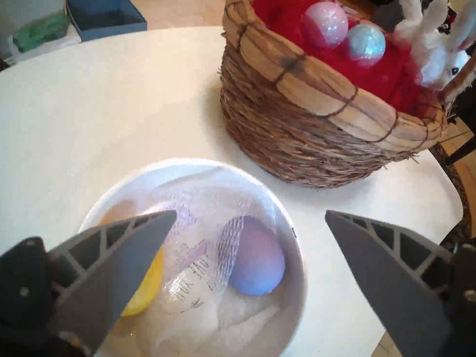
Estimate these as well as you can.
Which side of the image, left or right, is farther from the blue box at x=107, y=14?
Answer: Right
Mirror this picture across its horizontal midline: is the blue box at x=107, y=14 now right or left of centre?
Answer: Left
